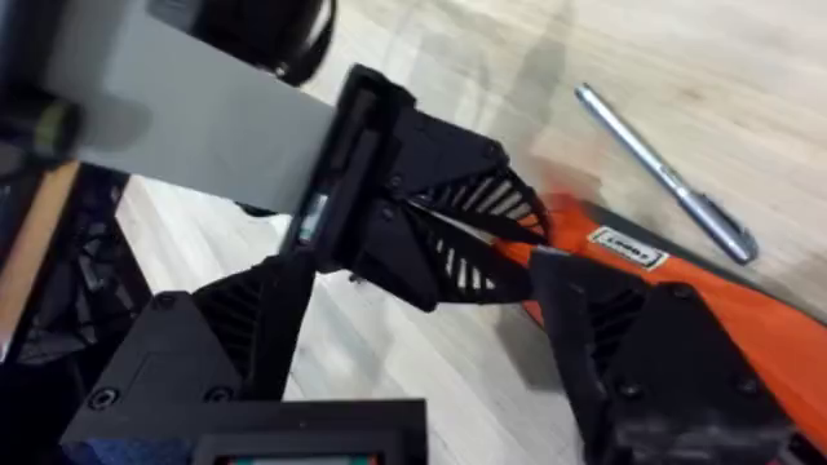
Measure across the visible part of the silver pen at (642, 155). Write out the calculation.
Real span ≈ 14.1 cm
Edge pixels: (575, 93), (754, 257)
Span in the image = √((754 - 575)² + (257 - 93)²) = 243 px
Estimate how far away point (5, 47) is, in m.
0.13
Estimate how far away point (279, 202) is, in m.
0.21
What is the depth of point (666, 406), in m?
0.10
